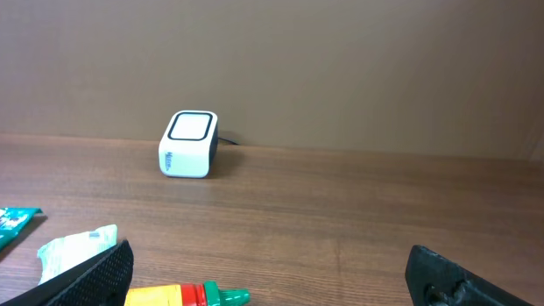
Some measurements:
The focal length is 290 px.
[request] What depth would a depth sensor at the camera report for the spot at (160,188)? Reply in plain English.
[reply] 47.1 cm, roughly.
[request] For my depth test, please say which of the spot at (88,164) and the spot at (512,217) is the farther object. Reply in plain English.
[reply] The spot at (88,164) is farther.
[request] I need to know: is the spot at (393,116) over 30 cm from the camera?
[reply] yes
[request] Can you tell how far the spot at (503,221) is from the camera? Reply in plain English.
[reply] Around 41.6 cm.
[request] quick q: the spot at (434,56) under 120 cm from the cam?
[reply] yes
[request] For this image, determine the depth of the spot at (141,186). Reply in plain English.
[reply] I'd estimate 47.5 cm.
